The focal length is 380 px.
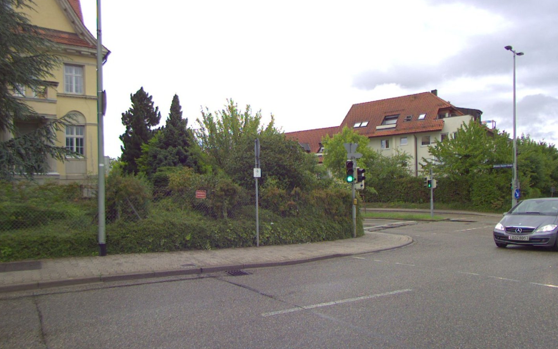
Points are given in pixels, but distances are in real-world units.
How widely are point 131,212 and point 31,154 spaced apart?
390 cm

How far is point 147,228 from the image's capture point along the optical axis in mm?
9354

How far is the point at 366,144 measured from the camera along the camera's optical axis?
49.0m

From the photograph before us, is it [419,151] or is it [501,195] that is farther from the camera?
[419,151]

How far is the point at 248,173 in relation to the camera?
45.4ft

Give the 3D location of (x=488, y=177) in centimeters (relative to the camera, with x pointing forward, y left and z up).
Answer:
(3719, -1925, -31)

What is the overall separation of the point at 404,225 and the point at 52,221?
1932cm

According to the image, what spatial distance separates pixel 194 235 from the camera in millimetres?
10047

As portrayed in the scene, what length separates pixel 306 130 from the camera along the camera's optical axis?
64686 mm

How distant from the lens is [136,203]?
405 inches

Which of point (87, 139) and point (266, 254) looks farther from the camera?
point (87, 139)

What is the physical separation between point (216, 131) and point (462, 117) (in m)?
37.9

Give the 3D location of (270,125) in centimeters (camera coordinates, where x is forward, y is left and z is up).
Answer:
(1777, 40, 216)

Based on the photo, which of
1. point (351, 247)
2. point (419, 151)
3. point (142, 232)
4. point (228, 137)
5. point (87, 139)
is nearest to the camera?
point (142, 232)

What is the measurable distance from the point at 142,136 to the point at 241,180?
1184 cm

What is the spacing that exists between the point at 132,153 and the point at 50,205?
13.8 m

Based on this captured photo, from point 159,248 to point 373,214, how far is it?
81.1 ft

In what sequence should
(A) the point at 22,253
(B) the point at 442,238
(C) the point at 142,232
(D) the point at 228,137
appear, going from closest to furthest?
(A) the point at 22,253
(C) the point at 142,232
(B) the point at 442,238
(D) the point at 228,137

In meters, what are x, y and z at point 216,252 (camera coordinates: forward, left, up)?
(9.48, 1.58, -1.87)

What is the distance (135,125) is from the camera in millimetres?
22161

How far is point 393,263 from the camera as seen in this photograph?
29.1 ft

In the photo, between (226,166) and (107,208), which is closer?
(107,208)

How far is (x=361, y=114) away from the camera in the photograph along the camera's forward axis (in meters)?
56.3
